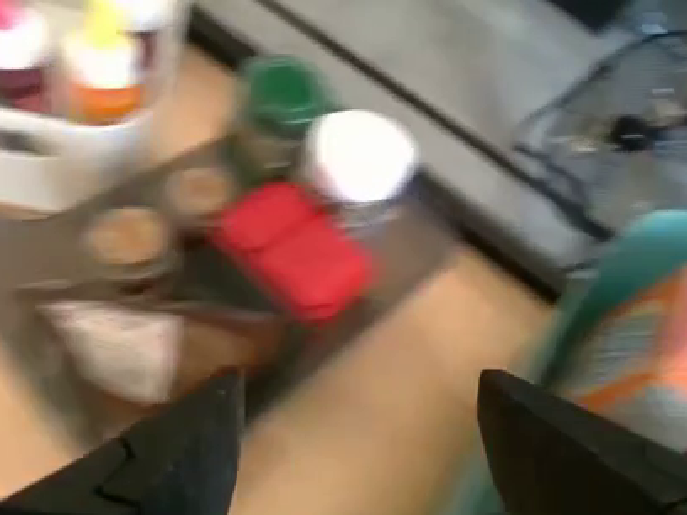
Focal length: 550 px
I need to line up with the orange box at [676, 367]. How far sideways? Answer in a sentence. -> Lining my fingers up with the orange box at [676, 367] takes a sideways move of 13.5 centimetres right.
How far forward, along the gripper's axis, is the orange box at [676, 367] from the tips of the jaws? Answer in a sentence. -> Ignoring sideways offset, the orange box at [676, 367] is ahead of the fingertips along the gripper's pointing direction by 10.0 centimetres.
